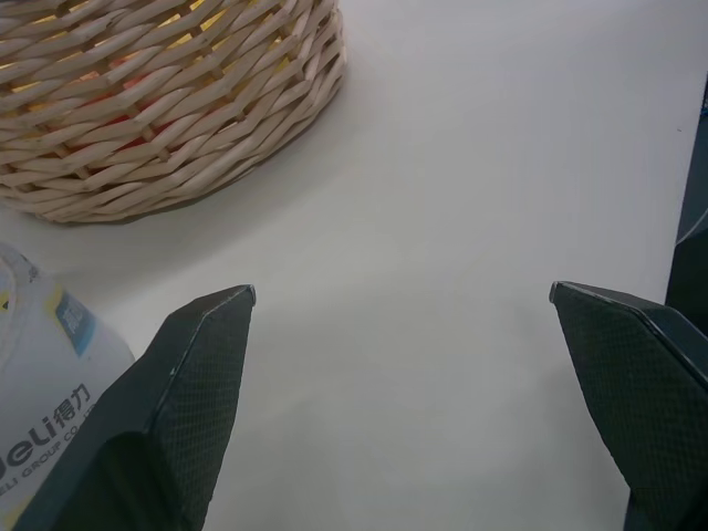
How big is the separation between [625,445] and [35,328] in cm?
12.1

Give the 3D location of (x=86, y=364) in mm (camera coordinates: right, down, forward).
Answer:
(-67, 25, 109)

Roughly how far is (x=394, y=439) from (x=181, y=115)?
0.134 m

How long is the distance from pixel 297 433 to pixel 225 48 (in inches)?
5.29

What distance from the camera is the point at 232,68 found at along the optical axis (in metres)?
0.163

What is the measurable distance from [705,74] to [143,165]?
25.0 cm

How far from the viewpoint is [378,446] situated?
0.354 ft

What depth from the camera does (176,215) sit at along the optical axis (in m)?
0.193

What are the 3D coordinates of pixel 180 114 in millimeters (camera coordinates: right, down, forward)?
(-63, -56, 159)

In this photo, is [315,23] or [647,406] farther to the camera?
[315,23]

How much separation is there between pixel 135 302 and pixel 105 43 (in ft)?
0.293

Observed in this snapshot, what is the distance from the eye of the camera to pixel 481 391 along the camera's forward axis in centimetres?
11.1

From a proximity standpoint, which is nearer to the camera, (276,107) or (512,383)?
(512,383)

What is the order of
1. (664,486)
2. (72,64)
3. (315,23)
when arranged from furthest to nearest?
1. (315,23)
2. (72,64)
3. (664,486)

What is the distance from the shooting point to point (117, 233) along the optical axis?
0.193 m

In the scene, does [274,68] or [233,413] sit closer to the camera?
[233,413]

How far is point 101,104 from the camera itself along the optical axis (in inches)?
6.08

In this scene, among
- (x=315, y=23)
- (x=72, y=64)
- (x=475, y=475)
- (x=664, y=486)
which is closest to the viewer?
(x=664, y=486)

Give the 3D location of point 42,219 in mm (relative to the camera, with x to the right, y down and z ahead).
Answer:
(-152, -23, 210)

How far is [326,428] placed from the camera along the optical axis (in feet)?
0.362

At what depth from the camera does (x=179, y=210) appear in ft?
0.641

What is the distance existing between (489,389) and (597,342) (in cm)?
3.4

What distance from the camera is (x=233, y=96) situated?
0.171 m
